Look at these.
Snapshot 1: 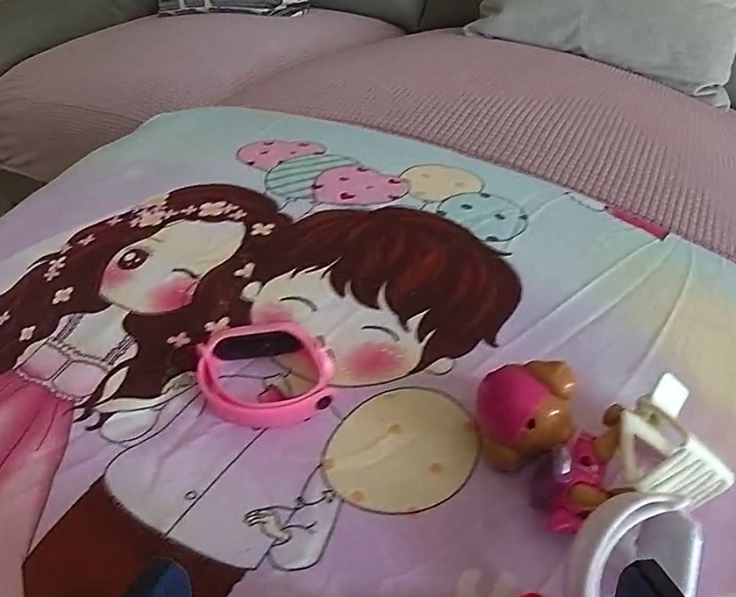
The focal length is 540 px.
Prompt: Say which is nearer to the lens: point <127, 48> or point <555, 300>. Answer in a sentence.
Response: Of point <127, 48> and point <555, 300>, the one in front from the camera's view is point <555, 300>.

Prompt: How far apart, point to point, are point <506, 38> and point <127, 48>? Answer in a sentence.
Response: Point <127, 48> lies at a distance from point <506, 38> of about 636 mm.

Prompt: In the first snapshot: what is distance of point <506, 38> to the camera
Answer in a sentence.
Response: From the lens, point <506, 38> is about 727 mm away.

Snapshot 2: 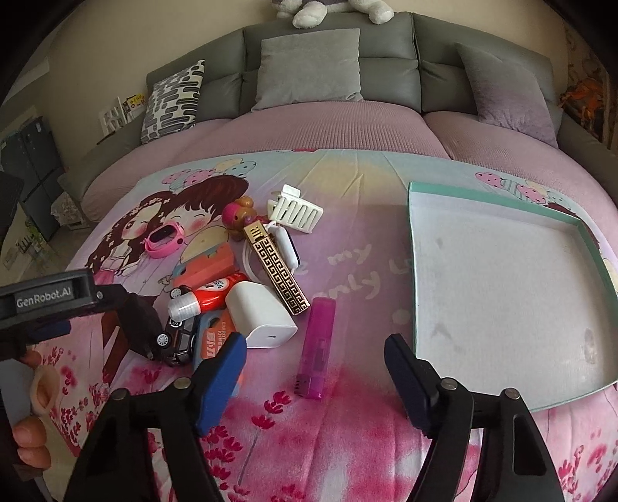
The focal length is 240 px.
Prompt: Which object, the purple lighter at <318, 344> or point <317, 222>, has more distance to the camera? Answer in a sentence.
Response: Given the purple lighter at <318, 344> and point <317, 222>, the farther one from the lens is point <317, 222>.

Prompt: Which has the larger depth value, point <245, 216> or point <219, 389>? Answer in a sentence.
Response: Of point <245, 216> and point <219, 389>, the one sitting further away is point <245, 216>.

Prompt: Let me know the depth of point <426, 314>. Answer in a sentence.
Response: From the lens, point <426, 314> is about 172 mm away.

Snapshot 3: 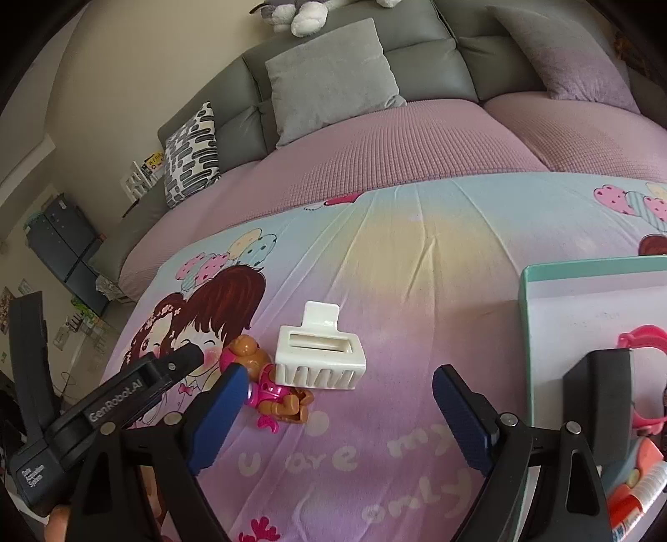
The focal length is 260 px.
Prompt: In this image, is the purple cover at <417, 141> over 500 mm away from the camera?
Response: Nope.

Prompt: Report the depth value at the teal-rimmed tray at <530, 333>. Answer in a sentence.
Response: As far as I can tell, the teal-rimmed tray at <530, 333> is 97 mm from the camera.

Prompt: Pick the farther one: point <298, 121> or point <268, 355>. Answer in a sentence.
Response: Of point <298, 121> and point <268, 355>, the one farther from the camera is point <298, 121>.

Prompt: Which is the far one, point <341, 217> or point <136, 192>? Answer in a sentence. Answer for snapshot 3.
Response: Between point <341, 217> and point <136, 192>, the object deeper in the scene is point <136, 192>.

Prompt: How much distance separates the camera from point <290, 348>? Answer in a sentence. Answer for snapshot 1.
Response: The camera sees point <290, 348> at a depth of 252 mm.

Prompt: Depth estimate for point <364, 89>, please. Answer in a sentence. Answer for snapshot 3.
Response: Point <364, 89> lies at roughly 525 mm from the camera.

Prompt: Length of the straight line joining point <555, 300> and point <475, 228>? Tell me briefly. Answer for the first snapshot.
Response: Straight-line distance, point <555, 300> to point <475, 228>: 74 mm.

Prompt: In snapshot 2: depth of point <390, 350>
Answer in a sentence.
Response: The distance from the camera to point <390, 350> comes out to 102 mm.

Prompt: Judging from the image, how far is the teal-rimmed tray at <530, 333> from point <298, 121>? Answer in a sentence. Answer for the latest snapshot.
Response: Going straight from the teal-rimmed tray at <530, 333> to point <298, 121> covers 757 mm.

